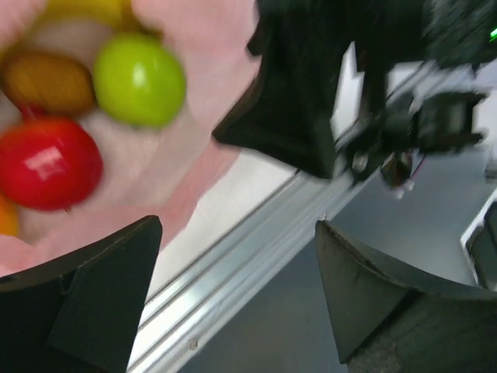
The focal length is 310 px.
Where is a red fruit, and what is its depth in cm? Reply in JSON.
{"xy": [50, 159], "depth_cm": 22.7}
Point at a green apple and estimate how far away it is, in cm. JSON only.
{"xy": [138, 78], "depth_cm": 24.5}
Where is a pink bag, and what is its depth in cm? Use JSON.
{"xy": [158, 174], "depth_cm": 33.0}
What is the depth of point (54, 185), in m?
0.231
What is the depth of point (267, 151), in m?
0.172
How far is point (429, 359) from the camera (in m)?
0.061
